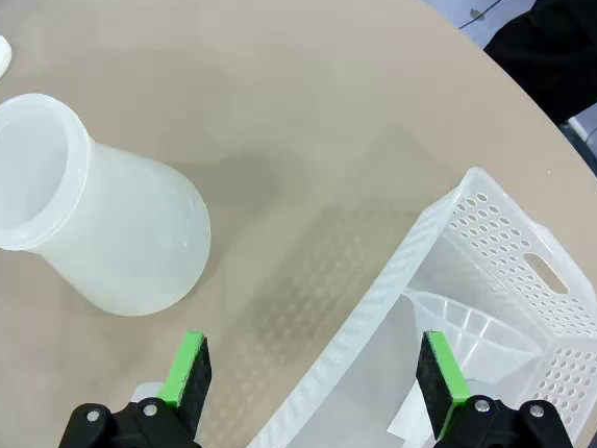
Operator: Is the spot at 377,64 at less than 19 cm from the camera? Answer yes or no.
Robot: no
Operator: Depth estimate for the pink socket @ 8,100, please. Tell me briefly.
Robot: I can't spot any pink socket.
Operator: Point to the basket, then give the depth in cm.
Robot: 496,227, 24.4 cm
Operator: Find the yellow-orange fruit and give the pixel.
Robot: I don't see any yellow-orange fruit in this image.
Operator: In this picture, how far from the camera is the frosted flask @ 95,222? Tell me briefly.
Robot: Around 11.1 cm.
